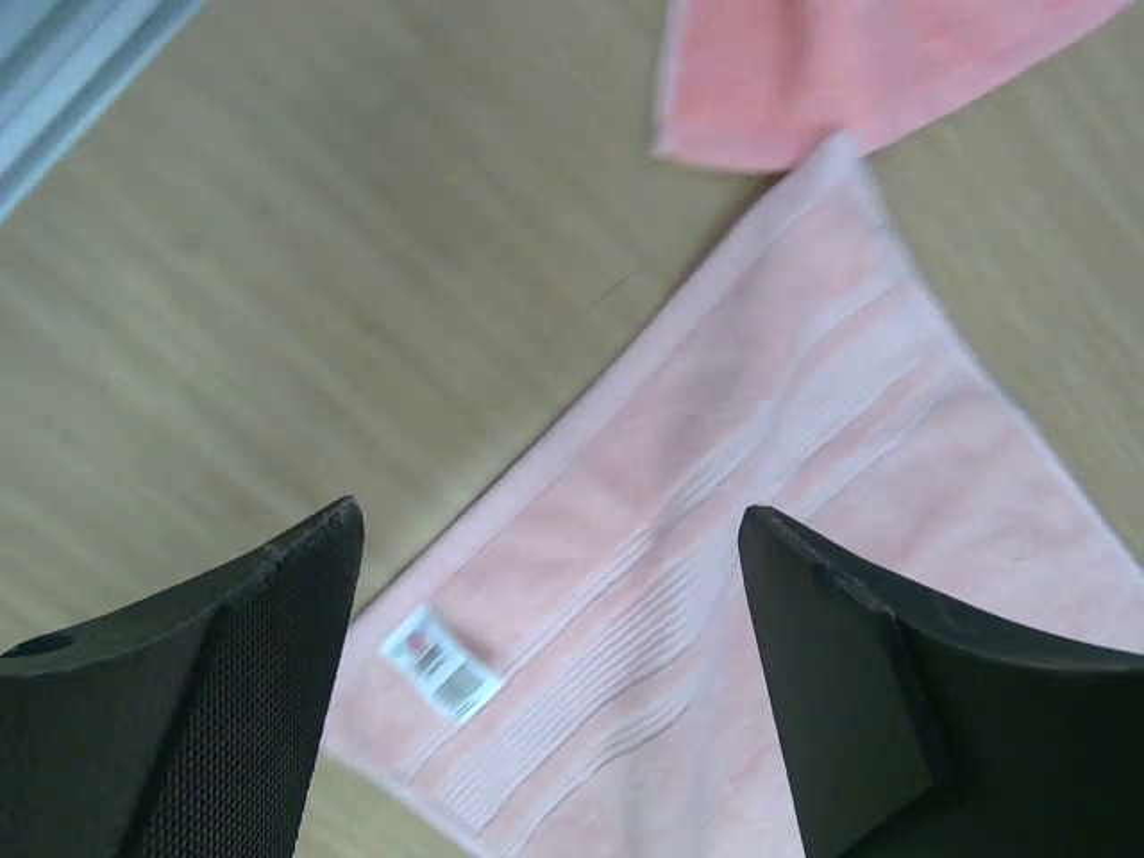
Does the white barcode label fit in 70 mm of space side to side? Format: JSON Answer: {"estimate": true}
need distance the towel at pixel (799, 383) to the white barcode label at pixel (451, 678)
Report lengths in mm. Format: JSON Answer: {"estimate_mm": 206}
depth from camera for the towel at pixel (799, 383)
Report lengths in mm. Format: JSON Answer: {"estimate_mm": 319}
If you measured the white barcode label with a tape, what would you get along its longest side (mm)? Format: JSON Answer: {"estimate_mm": 53}
